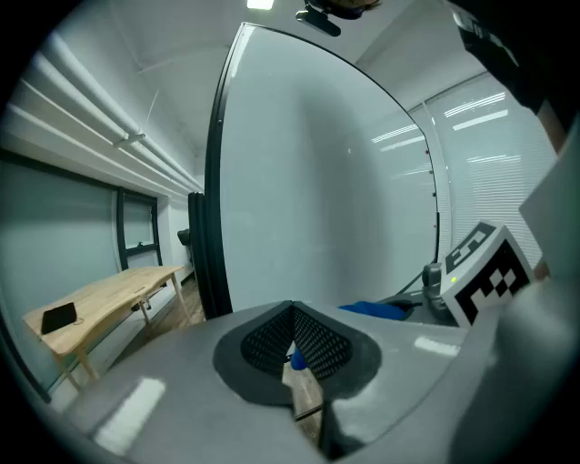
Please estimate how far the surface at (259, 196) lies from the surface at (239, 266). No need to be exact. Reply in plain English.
I'd say 4 inches.

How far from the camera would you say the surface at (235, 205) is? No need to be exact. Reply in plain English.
Close to 7 inches.

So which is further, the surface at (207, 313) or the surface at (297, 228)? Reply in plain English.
The surface at (297, 228) is farther.

